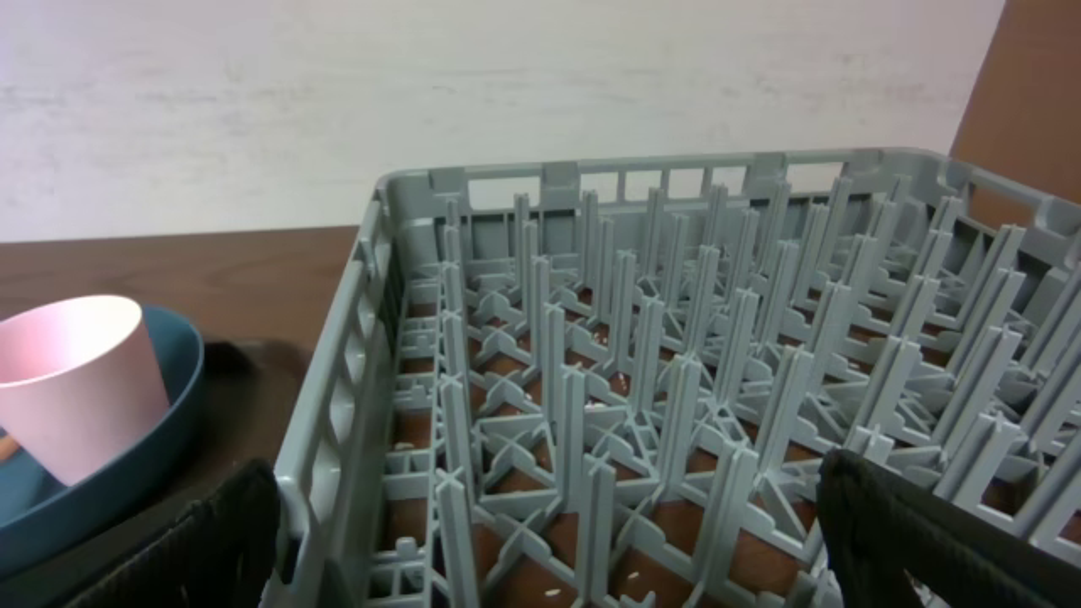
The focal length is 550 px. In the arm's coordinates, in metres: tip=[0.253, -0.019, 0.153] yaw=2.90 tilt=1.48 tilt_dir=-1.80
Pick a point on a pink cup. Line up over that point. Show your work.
Pink cup: at (85, 399)
Spot straight below the gripper: below the picture
Gap right in the picture ≈ -0.215 m
Gap up in the picture ≈ 0.129 m
Picture right, in the arm's axes = (cos(yaw), sin(yaw)) = (cos(2.90), sin(2.90)) = (-0.971, 0.239)
Picture up, in the arm's axes = (-sin(yaw), cos(yaw)) = (-0.239, -0.971)
Move = gap right · picture right + gap up · picture up = -0.215 · (-0.971, 0.239) + 0.129 · (-0.239, -0.971) = (0.178, -0.177) m
Goal = tip + move = (0.253, -0.019) + (0.178, -0.177) = (0.431, -0.196) m
Distance to move = √(0.178² + (-0.177)²) = 0.251 m
Lined up already (within 0.02 m)? 0.251 ≥ 0.02, so no
